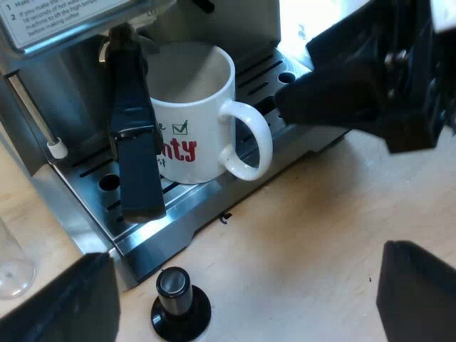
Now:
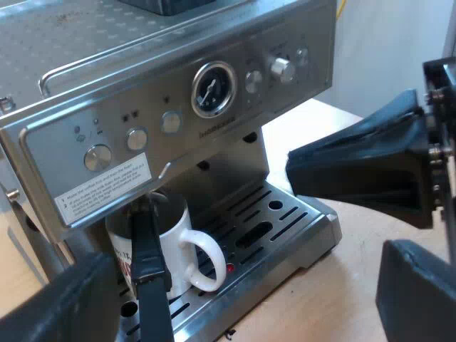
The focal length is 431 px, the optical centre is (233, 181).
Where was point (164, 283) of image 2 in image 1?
[153, 142]
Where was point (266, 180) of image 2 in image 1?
[277, 48]
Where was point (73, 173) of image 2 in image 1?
out of view
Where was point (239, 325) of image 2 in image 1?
[236, 209]
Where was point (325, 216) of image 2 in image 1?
hidden
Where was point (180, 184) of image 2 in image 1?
[174, 39]
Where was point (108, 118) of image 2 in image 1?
out of view
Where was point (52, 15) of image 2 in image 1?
out of view
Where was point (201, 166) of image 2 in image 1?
[202, 6]
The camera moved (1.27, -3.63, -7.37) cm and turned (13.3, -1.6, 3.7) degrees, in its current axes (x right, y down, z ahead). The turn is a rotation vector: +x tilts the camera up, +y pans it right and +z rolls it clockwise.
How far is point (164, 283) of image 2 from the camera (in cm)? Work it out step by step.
In image 1: (153, 142)
Lens distortion: small
Without the rotation = (153, 142) rotated by (-13.3, 1.6, -3.7) degrees = (166, 247)
Disparity in y = 247 - 283 = -36 px
Pixels from centre = 247 - 181 = 66 px
Depth = (focal length * move down - pixels from centre * move ahead) / disparity = (431 * (-3.63) - 66 * (-7.37)) / (-36) = (-1564.53 - (-486.42)) / (-36) = -1078.11 / (-36) = 29.9 cm
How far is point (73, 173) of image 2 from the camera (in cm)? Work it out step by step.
In image 1: out of view, so can't triangulate
Depth by eye ~ 27.8 cm
